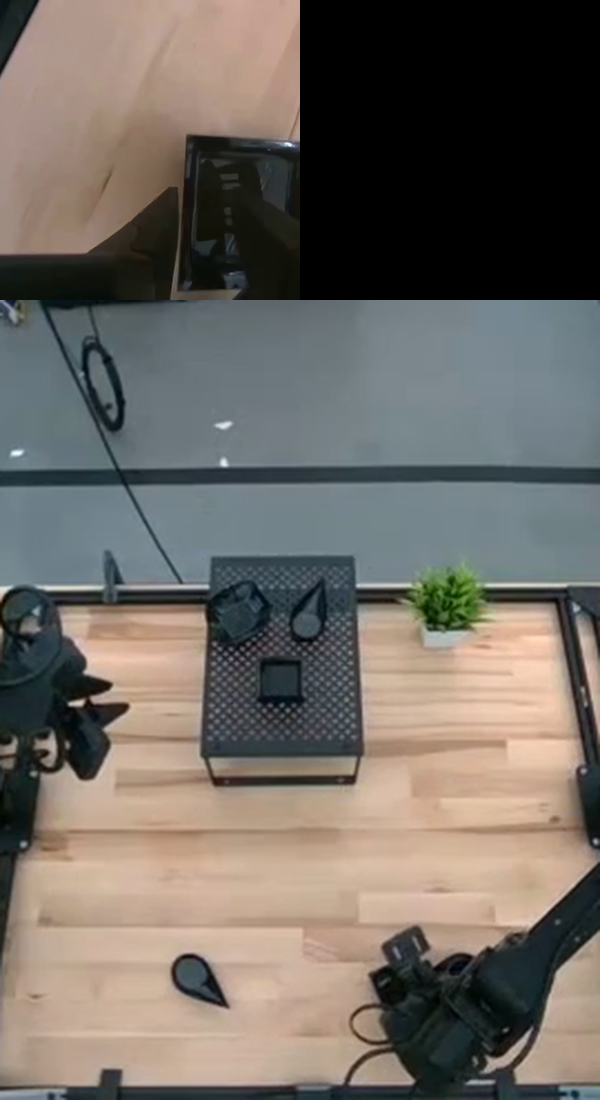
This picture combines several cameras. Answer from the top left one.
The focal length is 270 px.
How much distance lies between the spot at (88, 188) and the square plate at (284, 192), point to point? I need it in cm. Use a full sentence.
The real-world distance between the spot at (88, 188) and the square plate at (284, 192) is approximately 8.2 cm.
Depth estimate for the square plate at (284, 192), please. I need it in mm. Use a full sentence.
Measured from the camera, the square plate at (284, 192) is 106 mm away.
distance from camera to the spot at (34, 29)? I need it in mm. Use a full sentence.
Looking through the camera, the spot at (34, 29) is about 116 mm away.
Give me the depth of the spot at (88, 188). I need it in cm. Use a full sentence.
The depth of the spot at (88, 188) is 11.9 cm.
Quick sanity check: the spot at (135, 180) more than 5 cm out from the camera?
Yes.
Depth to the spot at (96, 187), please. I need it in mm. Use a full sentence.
The distance from the camera to the spot at (96, 187) is 119 mm.
